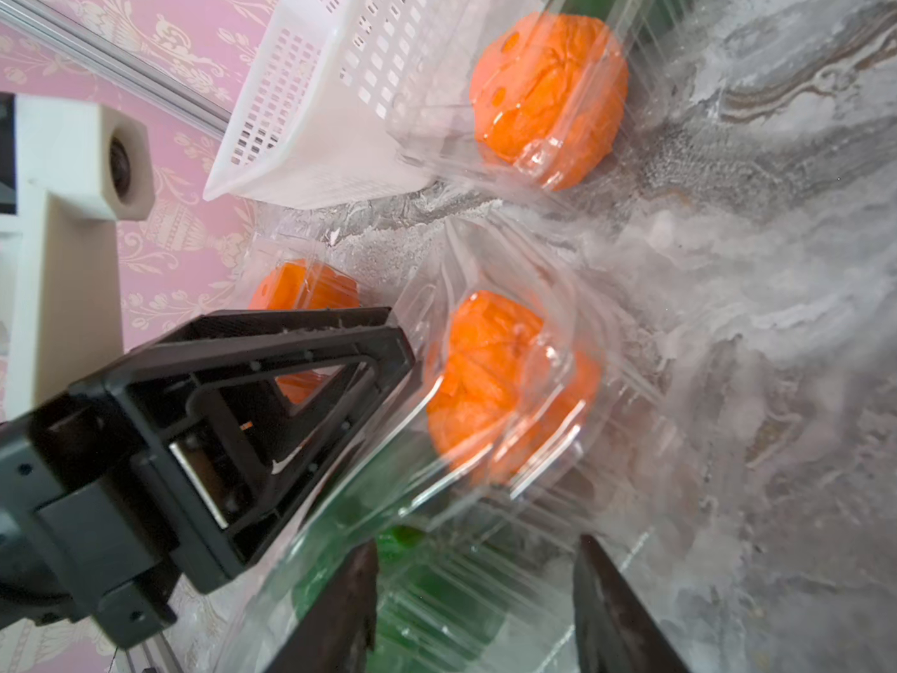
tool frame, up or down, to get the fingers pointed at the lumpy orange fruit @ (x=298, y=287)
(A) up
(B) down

B

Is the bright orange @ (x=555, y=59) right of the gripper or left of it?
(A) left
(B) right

B

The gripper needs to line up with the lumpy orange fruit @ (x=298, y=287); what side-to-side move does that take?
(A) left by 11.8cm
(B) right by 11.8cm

A

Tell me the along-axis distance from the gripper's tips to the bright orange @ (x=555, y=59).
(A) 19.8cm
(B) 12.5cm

B

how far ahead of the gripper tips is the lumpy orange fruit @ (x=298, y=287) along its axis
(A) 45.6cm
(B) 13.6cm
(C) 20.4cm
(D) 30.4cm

C

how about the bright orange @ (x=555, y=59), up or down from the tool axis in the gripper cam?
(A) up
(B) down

A

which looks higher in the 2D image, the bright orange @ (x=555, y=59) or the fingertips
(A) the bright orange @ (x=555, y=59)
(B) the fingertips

A

